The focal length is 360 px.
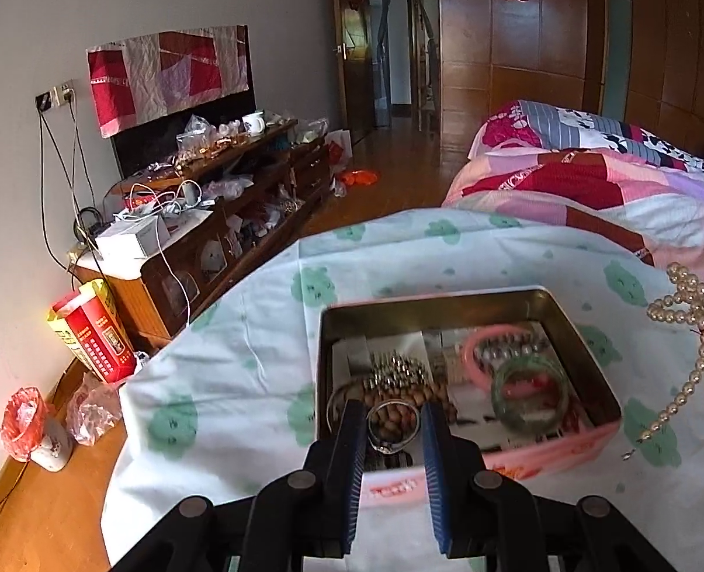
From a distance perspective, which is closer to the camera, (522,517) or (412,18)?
(522,517)

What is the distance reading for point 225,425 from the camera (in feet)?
0.805

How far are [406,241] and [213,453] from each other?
309 mm

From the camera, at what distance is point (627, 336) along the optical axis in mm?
272

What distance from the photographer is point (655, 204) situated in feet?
1.809

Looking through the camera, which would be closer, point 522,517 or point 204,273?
point 522,517

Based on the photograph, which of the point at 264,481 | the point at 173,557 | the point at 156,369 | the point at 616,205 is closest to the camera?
the point at 173,557

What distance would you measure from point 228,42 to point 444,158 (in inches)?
80.38

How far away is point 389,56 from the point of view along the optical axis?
13.552 feet

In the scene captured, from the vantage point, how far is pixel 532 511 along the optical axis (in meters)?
0.058

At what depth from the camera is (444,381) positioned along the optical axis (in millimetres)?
268

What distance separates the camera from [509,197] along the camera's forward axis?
0.635 m

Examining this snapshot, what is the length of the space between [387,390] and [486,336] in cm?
11.1

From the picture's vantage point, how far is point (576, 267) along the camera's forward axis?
359mm

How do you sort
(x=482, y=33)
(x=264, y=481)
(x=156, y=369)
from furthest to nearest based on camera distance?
(x=482, y=33), (x=156, y=369), (x=264, y=481)

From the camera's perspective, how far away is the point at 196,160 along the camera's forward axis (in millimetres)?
1202

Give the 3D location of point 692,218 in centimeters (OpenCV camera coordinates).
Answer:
(69.2, -16.4, 48.4)

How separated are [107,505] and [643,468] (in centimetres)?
40.9

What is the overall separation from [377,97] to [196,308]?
11.637ft

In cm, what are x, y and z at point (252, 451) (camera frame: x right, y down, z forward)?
(-7.3, 11.5, 22.8)

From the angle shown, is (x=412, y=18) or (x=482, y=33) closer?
(x=482, y=33)

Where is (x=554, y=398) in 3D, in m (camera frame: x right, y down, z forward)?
(0.151, 0.083, 0.229)

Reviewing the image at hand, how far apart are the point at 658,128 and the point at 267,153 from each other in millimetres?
3044
